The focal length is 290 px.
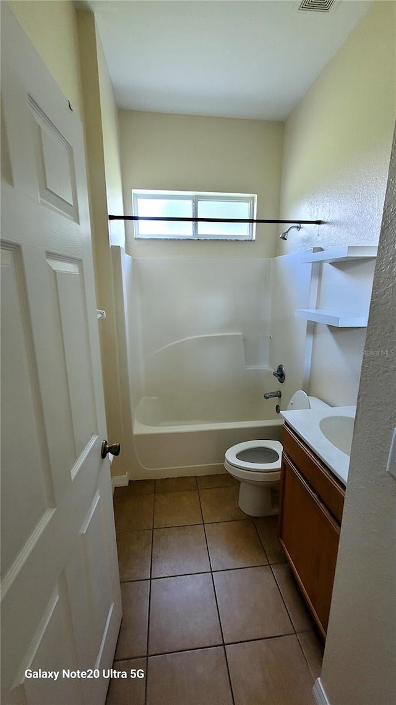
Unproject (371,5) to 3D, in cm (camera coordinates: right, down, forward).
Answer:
(83, -166, 137)

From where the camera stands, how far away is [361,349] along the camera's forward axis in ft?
5.01

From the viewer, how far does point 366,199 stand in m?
1.43

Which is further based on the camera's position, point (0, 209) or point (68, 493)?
point (68, 493)

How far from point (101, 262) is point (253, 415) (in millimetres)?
1964

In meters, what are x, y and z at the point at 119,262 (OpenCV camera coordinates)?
(-0.51, -0.58, 1.85)

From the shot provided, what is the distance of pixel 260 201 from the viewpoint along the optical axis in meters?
2.55

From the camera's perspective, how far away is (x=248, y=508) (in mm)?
1844

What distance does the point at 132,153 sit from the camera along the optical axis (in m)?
2.30

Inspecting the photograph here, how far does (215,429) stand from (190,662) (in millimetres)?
1241

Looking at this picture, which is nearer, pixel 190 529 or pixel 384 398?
pixel 384 398

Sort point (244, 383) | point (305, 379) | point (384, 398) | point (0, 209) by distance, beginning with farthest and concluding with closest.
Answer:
point (244, 383) → point (305, 379) → point (384, 398) → point (0, 209)

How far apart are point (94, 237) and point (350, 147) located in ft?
4.93

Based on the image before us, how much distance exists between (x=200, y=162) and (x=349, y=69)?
1.17m

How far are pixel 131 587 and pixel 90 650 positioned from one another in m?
0.63

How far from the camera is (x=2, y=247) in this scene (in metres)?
0.49

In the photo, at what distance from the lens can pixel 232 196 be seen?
8.40 feet

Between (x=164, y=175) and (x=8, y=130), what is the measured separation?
218 centimetres

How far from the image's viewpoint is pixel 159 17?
1.45 meters

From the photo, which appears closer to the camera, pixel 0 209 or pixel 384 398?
pixel 0 209

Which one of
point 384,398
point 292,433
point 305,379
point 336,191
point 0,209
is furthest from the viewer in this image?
point 305,379

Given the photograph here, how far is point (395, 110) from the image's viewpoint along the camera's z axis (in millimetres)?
1241

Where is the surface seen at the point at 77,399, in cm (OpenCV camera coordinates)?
(-34, 13, 81)
